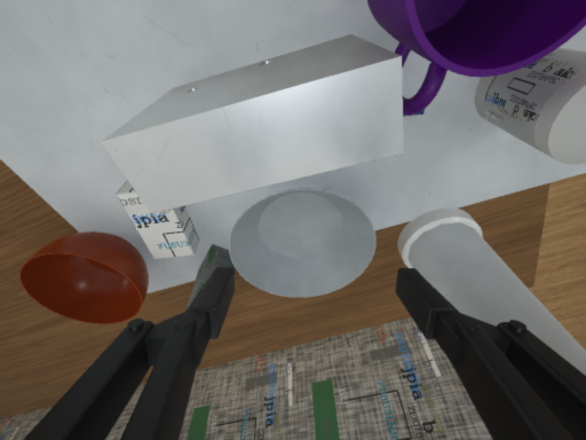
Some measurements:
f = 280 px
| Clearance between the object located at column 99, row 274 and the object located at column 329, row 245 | 10 centimetres |
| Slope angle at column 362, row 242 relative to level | 55 deg |
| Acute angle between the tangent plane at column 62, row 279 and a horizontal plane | 67 deg |
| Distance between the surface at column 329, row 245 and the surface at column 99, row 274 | 29 centimetres |
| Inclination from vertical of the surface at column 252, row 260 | 35 deg |
